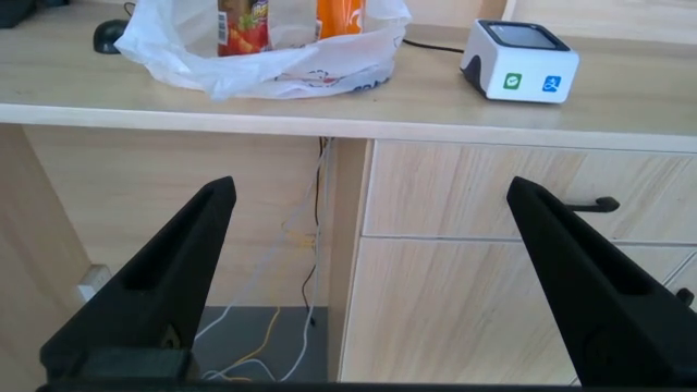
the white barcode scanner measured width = 131 millimetres.
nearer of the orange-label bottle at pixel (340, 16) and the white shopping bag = The white shopping bag.
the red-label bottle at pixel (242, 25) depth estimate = 378 millimetres.
